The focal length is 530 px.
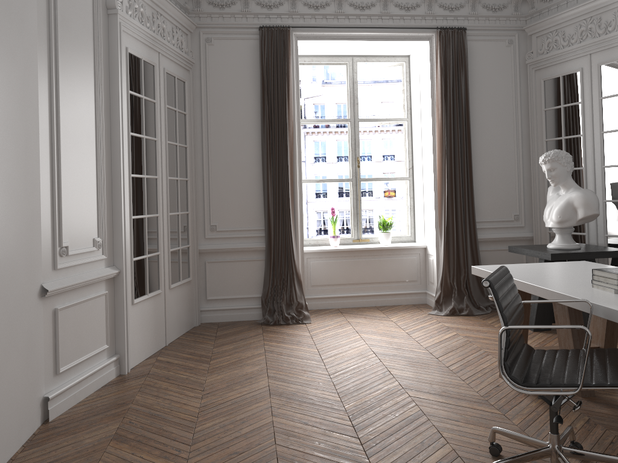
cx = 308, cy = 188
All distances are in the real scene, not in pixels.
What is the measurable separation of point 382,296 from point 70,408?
3.69m

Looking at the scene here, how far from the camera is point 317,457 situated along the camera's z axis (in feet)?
8.67

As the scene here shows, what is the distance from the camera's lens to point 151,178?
4571mm

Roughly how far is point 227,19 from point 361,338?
11.7ft

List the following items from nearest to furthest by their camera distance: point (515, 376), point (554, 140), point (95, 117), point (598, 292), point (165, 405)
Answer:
point (515, 376) < point (598, 292) < point (165, 405) < point (95, 117) < point (554, 140)

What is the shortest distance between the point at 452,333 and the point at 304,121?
299 cm

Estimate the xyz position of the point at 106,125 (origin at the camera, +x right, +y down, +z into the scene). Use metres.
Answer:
(-1.51, -0.47, 3.98)

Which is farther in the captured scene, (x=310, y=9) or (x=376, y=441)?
(x=310, y=9)

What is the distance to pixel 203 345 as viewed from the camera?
4.73 meters

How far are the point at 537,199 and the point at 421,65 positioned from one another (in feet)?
6.60

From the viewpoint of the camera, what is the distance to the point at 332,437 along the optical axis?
2854 millimetres

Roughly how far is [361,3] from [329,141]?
3.78m

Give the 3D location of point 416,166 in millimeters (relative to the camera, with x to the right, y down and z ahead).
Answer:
(1307, -271, 6510)

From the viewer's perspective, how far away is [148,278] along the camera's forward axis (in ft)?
14.6

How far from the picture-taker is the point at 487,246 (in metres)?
6.02

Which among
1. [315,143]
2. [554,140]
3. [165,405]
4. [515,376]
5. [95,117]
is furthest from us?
[315,143]

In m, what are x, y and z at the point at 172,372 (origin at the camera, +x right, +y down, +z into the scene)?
(-1.03, 1.39, 4.02)

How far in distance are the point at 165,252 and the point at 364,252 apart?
2.41 metres

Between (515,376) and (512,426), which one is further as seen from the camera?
(512,426)

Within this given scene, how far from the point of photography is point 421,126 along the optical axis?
6311mm

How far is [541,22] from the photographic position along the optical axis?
5.76m

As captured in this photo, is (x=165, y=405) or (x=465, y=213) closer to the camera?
(x=165, y=405)

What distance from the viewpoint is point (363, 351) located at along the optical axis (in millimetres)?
4428
